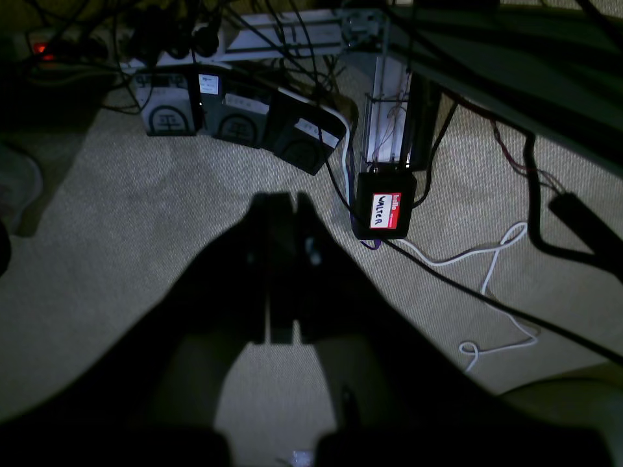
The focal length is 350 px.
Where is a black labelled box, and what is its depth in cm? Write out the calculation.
Pixel: (384, 211)
Opposite edges: (383, 238), (385, 170)
Size in pixels = sqrt((385 - 383)^2 + (238 - 170)^2) = 68 px
Physical size: about 12.4 cm
Distance = focal length * physical size / size in pixels = 350 * 12.4 / 68 = 63.8 cm
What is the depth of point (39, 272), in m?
0.82
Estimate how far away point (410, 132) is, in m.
0.56
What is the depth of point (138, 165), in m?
0.68
